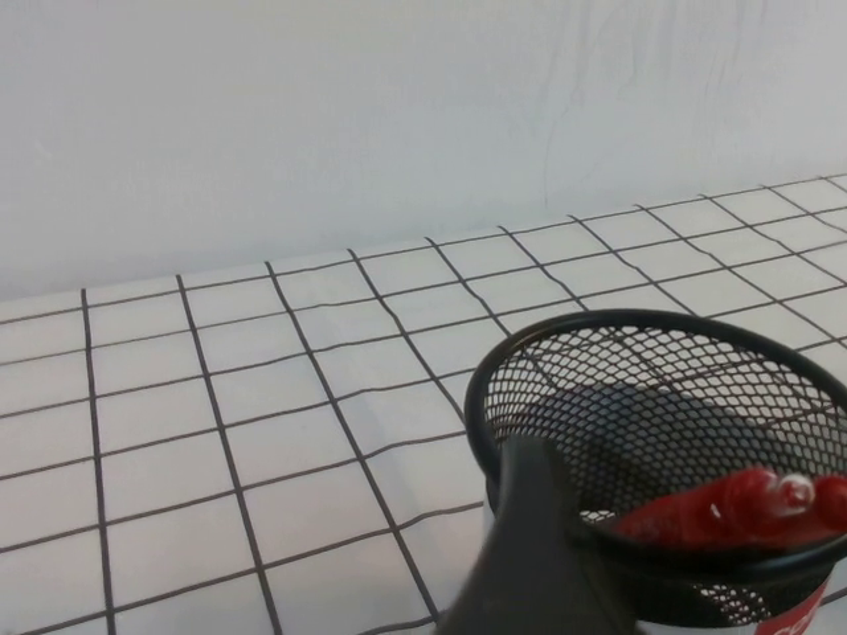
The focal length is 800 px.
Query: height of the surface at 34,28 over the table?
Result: 13.4 cm
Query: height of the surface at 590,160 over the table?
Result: 3.4 cm
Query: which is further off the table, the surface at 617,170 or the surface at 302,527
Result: the surface at 617,170
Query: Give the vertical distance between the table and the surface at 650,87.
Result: 7.6 cm
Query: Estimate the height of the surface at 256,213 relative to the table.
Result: 2.8 cm
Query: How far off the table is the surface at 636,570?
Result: 9.5 cm
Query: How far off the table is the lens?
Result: 21.2 cm
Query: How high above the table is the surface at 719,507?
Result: 11.7 cm
